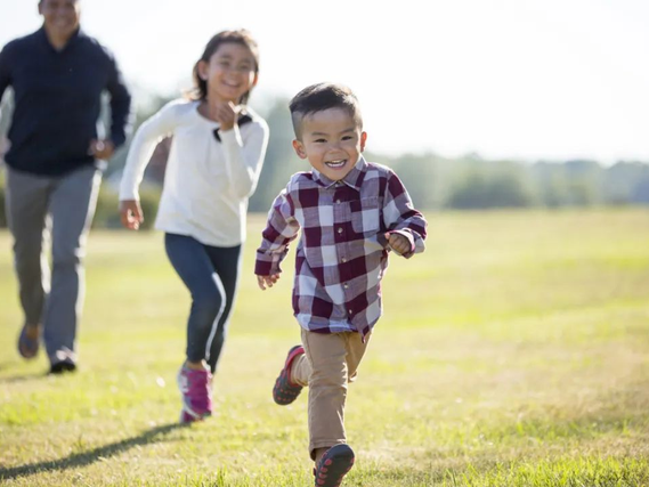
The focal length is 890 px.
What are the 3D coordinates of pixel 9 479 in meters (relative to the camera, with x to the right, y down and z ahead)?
(-1.49, 1.12, 4.24)

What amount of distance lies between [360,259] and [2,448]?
244 centimetres

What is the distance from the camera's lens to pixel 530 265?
2169 cm

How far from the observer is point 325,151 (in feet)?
12.6

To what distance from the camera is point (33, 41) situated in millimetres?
7473

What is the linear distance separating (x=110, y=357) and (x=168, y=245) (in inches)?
173

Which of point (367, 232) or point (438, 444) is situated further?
point (438, 444)

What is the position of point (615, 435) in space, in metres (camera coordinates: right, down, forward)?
(1.54, 1.02, 4.70)

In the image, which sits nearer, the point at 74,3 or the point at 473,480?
the point at 473,480

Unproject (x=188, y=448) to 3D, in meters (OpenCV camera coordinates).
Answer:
(-0.72, 1.09, 4.75)

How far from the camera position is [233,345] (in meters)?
10.6

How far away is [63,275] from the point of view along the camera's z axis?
25.2 feet

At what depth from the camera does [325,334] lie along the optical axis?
153 inches

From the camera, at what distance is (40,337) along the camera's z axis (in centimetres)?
886

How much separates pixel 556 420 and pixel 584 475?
4.79 ft

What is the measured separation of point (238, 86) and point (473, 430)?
250 centimetres

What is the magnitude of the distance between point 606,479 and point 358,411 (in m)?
2.19

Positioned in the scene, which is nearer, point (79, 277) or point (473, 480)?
point (473, 480)

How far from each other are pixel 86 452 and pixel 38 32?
4096 mm

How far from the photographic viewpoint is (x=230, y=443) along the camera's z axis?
4.82m

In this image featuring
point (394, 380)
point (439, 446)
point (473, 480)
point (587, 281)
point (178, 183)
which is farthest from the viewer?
point (587, 281)

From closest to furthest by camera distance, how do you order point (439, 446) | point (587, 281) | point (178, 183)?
point (439, 446) < point (178, 183) < point (587, 281)

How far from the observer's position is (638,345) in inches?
342
